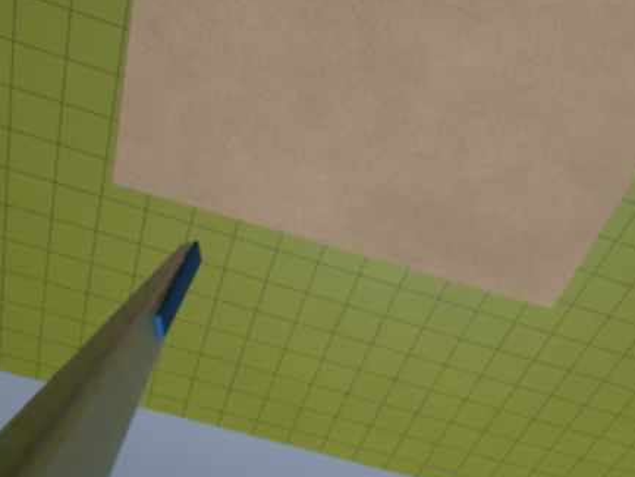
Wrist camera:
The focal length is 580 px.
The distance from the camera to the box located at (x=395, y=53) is 0.232 m.
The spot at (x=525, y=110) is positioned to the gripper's right.
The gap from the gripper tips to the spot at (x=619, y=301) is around 0.236 m.
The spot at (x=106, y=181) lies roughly 0.230 m from the fingertips.
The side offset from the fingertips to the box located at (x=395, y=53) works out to 0.008 m left.
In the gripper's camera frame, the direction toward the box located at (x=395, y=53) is up.
